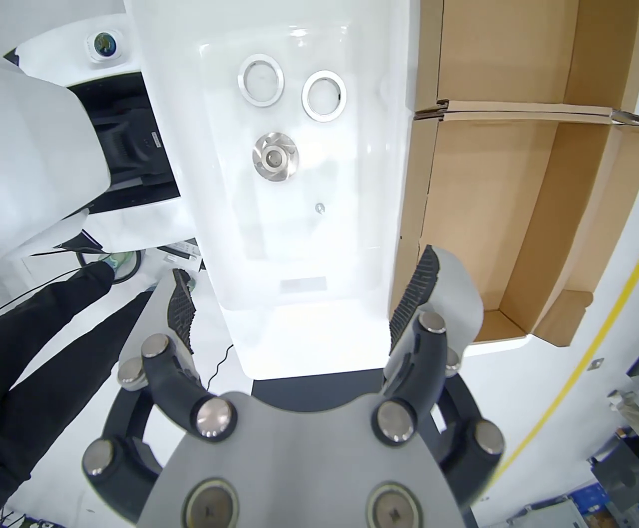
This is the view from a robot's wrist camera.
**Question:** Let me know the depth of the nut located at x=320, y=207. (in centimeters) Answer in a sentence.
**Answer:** The nut located at x=320, y=207 lies at roughly 32.6 cm from the camera.

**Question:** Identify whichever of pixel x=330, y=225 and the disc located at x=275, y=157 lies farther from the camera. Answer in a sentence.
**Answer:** Of pixel x=330, y=225 and the disc located at x=275, y=157, the one sitting further away is pixel x=330, y=225.

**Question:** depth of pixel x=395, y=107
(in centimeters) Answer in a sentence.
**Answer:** Relative to the camera, pixel x=395, y=107 sits at a depth of 27.3 cm.

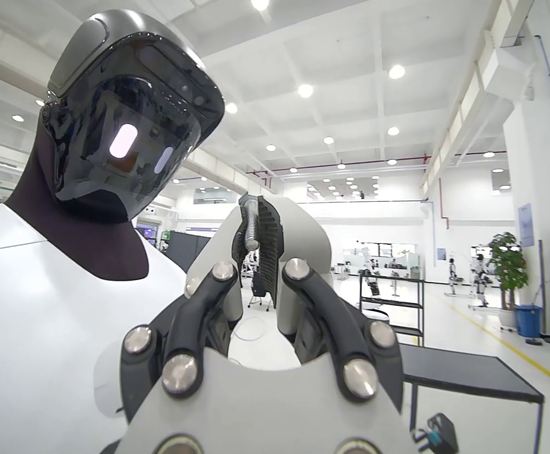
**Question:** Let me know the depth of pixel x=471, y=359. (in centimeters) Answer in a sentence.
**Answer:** Pixel x=471, y=359 lies at roughly 87.9 cm from the camera.

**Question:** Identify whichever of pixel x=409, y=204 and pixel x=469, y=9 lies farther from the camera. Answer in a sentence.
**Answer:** Of pixel x=409, y=204 and pixel x=469, y=9, the one sitting further away is pixel x=409, y=204.

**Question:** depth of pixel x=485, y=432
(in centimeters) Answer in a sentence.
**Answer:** Relative to the camera, pixel x=485, y=432 sits at a depth of 65.2 cm.

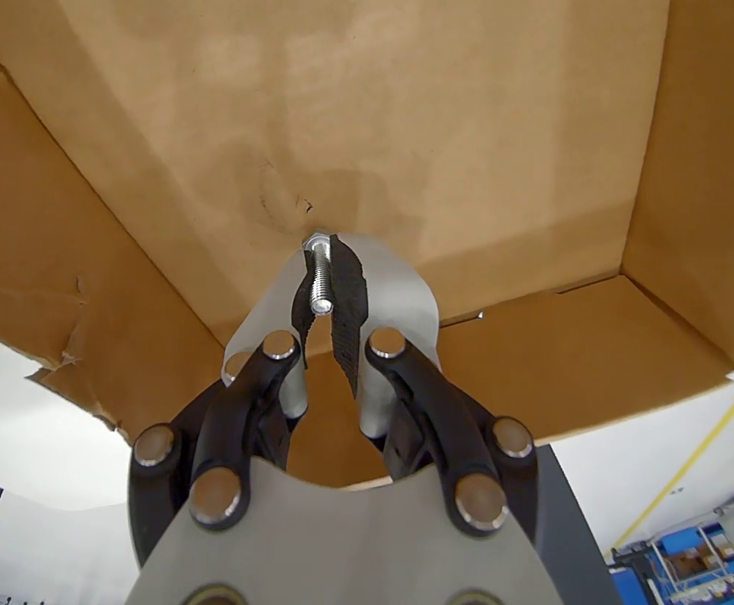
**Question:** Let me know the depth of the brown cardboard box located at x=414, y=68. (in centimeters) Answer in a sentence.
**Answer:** The brown cardboard box located at x=414, y=68 lies at roughly 10.3 cm from the camera.

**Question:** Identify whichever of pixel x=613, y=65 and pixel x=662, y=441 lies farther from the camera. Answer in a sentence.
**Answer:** Of pixel x=613, y=65 and pixel x=662, y=441, the one sitting further away is pixel x=662, y=441.

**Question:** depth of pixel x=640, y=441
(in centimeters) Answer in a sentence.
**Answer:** Relative to the camera, pixel x=640, y=441 sits at a depth of 239.8 cm.

